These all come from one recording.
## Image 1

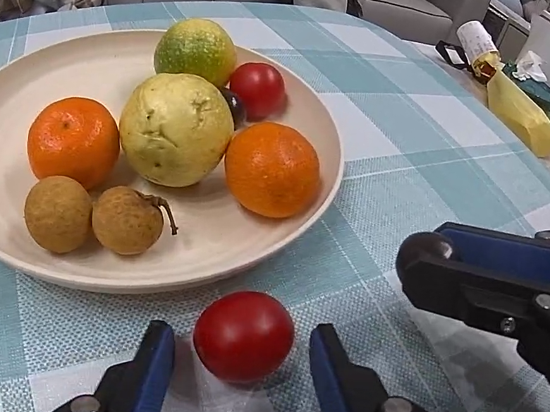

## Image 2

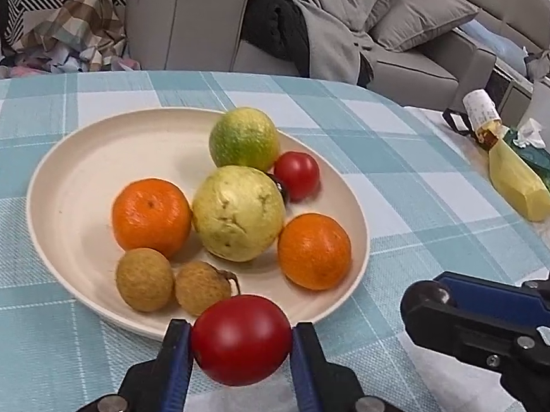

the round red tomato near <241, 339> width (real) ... 0.031 m
